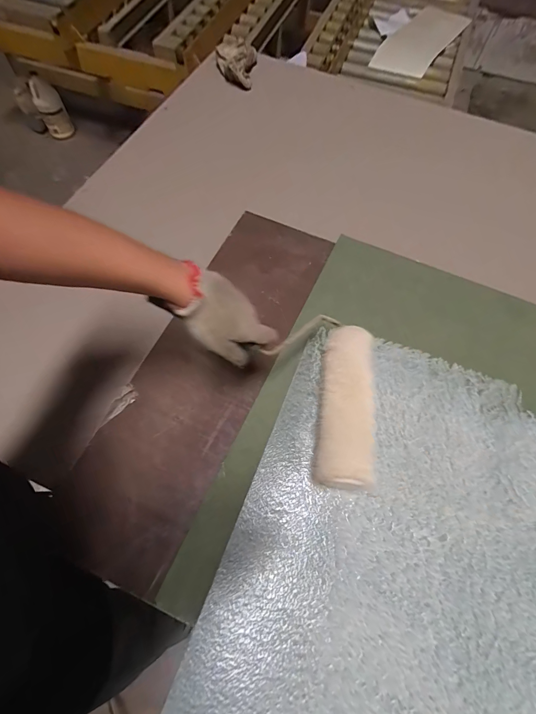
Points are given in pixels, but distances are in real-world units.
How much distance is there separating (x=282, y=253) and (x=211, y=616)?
1.994ft

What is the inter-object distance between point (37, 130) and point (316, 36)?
1718mm

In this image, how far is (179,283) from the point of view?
34.8 centimetres

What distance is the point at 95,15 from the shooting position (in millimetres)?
1856

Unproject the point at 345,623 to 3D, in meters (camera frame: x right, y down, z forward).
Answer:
(0.095, 0.332, 0.347)

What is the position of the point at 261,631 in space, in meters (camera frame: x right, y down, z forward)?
(-0.008, 0.340, 0.345)

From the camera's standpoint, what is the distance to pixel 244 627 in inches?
13.69

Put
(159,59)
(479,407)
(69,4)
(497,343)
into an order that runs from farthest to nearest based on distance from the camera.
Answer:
(69,4) → (159,59) → (497,343) → (479,407)

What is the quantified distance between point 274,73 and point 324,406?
972 millimetres

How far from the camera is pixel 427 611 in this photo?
35.7 centimetres

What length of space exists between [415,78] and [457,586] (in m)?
2.12

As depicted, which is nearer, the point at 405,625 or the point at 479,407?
the point at 405,625

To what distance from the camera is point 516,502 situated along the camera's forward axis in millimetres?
423

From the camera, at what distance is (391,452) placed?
45.5cm

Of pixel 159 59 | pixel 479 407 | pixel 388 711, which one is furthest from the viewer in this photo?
pixel 159 59

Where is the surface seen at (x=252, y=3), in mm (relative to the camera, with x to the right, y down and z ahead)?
(-80, -1763, 1895)

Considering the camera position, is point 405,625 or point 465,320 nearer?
point 405,625

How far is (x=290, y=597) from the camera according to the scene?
0.36m

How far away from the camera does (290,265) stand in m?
0.64

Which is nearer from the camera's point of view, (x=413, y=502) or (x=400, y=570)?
(x=400, y=570)

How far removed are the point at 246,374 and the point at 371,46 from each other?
2132 mm

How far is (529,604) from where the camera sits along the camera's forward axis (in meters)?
0.36

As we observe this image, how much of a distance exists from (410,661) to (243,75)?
1.26 m
